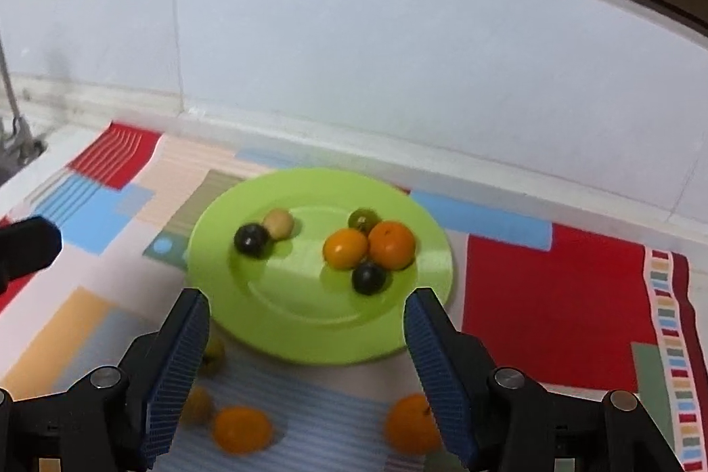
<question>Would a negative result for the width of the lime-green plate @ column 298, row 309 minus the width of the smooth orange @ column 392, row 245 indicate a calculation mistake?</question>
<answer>yes</answer>
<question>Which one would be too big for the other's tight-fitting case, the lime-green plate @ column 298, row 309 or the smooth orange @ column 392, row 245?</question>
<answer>the lime-green plate</answer>
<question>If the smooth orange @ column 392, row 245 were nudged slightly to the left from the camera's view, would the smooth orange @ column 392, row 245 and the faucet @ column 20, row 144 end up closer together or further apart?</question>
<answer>closer together</answer>
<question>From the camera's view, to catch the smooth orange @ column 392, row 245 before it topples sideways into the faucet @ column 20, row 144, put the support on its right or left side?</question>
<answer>left</answer>
